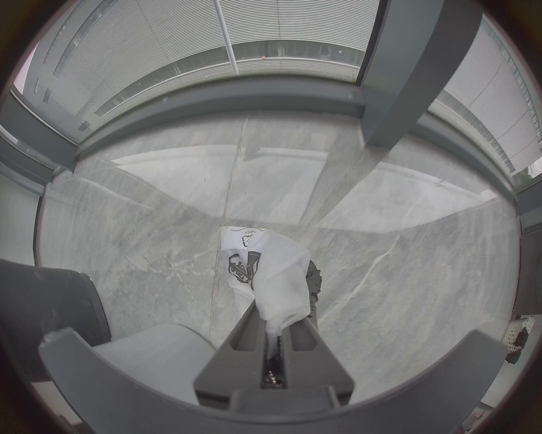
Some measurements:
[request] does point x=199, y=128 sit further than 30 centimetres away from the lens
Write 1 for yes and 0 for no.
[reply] 1
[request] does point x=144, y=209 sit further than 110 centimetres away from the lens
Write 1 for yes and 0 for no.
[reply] 0
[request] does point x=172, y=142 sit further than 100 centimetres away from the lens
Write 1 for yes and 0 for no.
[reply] 0
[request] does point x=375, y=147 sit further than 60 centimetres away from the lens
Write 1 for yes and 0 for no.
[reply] 0
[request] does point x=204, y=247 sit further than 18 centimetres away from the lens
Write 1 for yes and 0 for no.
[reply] 1
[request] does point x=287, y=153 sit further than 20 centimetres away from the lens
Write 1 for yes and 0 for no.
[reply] 1
